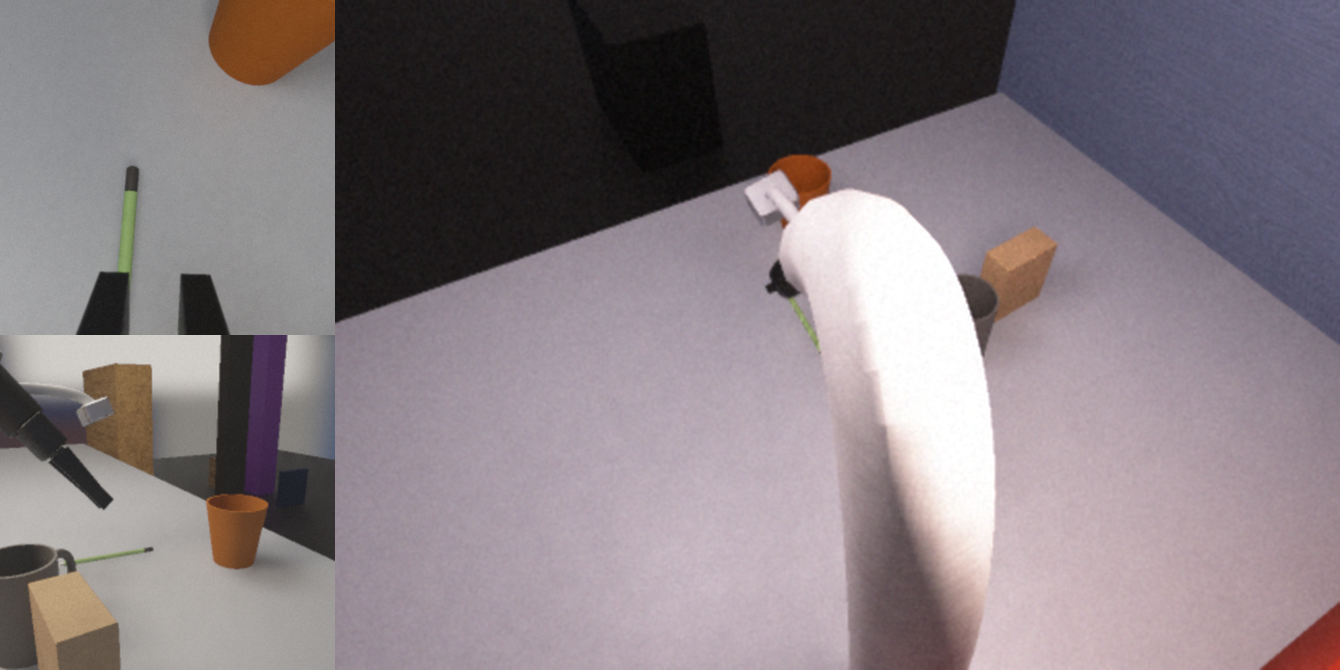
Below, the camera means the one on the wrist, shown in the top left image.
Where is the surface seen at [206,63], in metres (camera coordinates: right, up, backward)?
(0.025, 0.067, -0.239)

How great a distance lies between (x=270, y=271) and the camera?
0.21m

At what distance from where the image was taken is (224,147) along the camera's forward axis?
223mm

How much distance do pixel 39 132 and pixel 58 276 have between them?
77mm

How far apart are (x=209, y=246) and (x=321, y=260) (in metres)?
0.07

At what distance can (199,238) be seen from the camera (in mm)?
201

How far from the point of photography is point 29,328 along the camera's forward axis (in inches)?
6.60

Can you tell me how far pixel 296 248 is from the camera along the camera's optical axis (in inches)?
8.42

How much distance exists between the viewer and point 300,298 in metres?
0.20

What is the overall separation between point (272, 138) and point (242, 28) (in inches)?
2.78

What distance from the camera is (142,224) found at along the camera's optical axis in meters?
0.20

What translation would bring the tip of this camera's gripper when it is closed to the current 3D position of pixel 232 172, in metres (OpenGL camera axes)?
(0.042, 0.036, -0.113)

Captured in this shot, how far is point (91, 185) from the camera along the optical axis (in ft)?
0.64

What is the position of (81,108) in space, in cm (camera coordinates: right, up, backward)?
(-4.9, 3.4, -20.8)

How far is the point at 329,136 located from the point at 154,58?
0.407 ft

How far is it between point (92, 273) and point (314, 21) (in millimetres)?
159

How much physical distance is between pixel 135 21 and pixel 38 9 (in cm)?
6.0

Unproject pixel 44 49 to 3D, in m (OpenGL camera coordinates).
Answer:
(-0.072, 0.070, -0.214)

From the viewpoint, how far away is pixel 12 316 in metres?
0.17
